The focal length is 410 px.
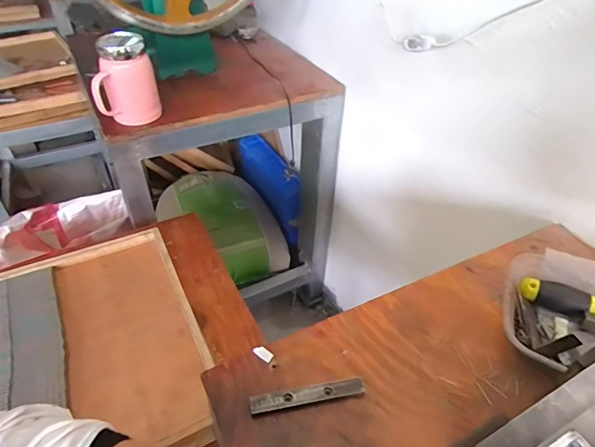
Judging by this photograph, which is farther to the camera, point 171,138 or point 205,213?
point 205,213

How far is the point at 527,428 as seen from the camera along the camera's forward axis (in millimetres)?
258

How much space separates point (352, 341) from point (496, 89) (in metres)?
0.460

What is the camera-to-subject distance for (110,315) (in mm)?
646

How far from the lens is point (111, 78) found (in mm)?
690

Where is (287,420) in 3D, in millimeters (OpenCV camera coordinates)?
(-9, 170, 357)

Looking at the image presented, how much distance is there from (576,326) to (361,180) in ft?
2.164

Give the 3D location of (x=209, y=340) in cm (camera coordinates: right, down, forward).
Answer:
(-14.3, 19.0, 67.0)

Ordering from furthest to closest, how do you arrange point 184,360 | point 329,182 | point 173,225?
point 329,182 > point 173,225 > point 184,360

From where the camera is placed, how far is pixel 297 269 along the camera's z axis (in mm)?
1262

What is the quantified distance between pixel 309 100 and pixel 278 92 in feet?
0.226

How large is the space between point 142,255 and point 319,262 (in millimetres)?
616

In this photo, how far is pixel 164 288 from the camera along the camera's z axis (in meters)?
0.685

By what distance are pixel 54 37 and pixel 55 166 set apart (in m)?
0.505

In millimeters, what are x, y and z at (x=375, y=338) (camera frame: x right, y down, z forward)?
(79, 116, 417)

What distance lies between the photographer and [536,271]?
1.486 ft

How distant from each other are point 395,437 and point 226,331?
1.267 ft

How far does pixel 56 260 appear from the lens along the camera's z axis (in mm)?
721

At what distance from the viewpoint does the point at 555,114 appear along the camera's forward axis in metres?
0.555

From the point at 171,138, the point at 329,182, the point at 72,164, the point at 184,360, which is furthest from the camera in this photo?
the point at 72,164

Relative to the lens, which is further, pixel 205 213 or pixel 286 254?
pixel 286 254

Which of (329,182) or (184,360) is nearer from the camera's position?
(184,360)

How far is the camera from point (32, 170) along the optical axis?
1.686 meters
